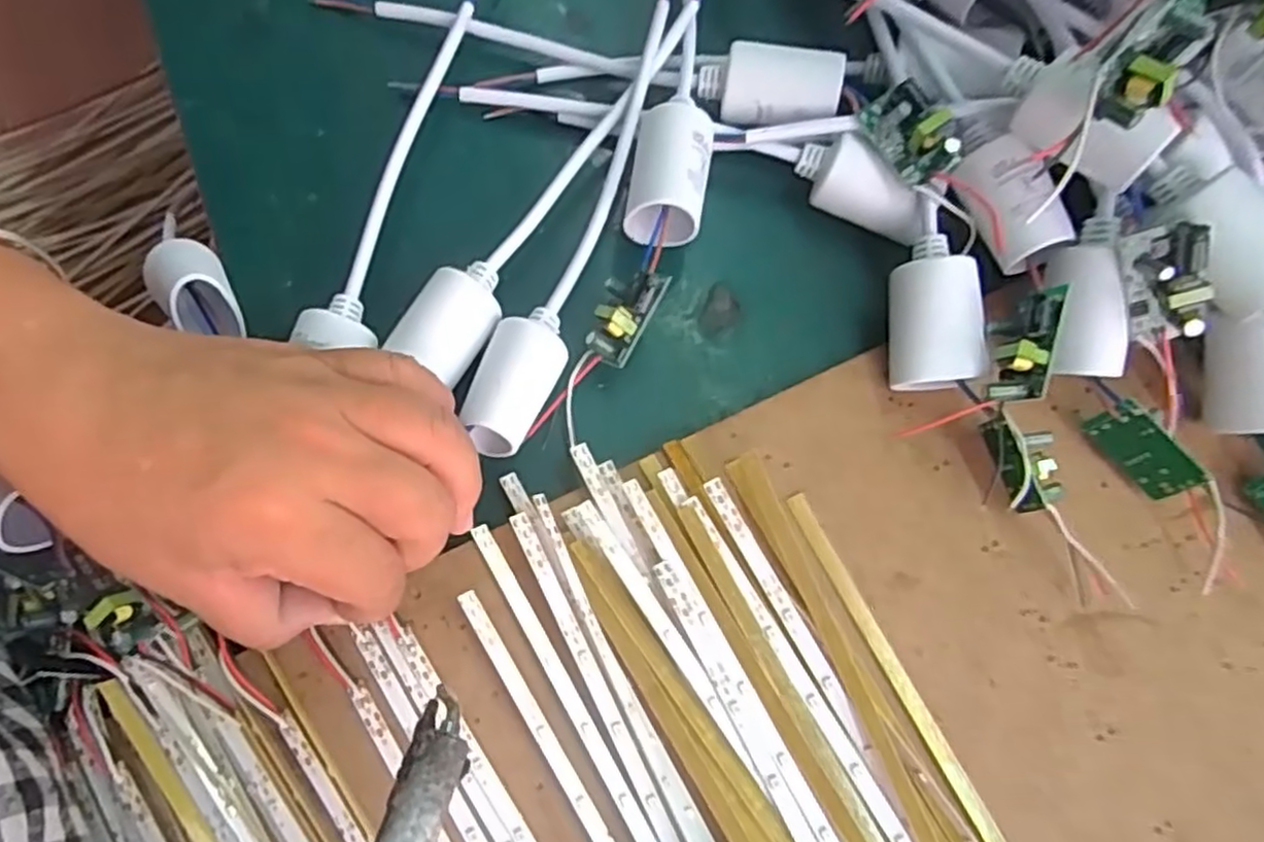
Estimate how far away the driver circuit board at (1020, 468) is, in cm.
26.2
